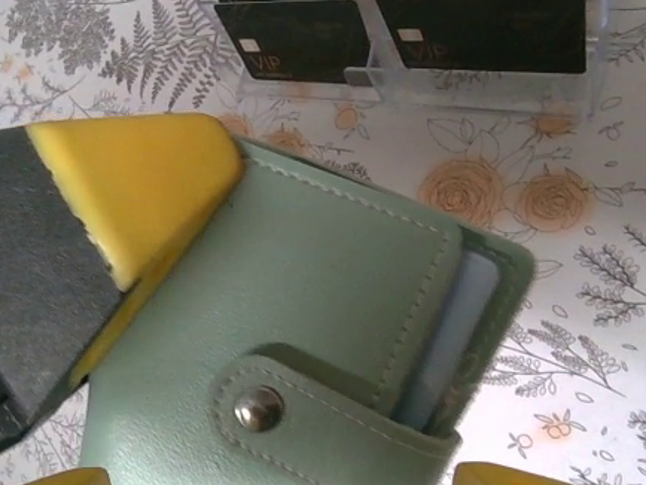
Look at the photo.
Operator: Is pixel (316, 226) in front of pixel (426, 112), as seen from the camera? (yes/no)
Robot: Yes
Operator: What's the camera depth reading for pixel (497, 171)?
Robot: 281 mm
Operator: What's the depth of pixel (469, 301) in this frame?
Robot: 130 mm
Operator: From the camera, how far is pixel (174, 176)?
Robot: 113 mm
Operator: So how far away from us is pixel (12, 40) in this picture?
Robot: 478 mm
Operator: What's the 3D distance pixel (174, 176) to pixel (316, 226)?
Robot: 32 mm
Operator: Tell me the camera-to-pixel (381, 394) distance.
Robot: 123 mm
